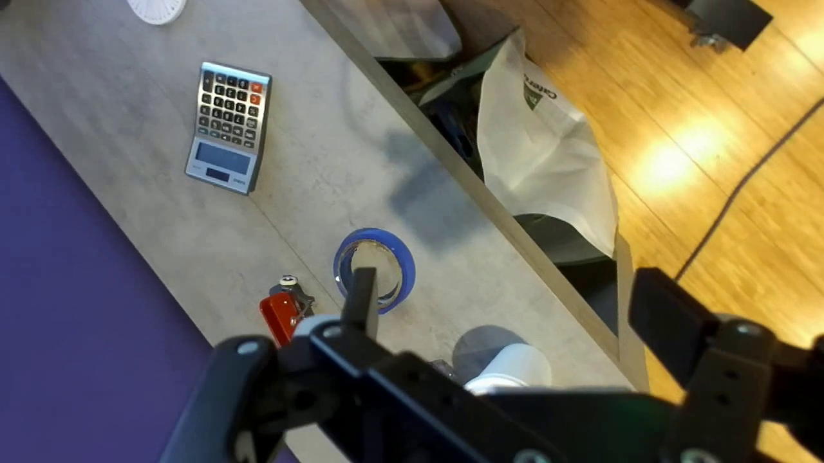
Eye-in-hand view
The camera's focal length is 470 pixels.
The calculator is the target; the vertical direction the blue tape roll needs to travel in the image is up.
To place the blue tape roll at the calculator, the robot would have to move it horizontally to the left in the image.
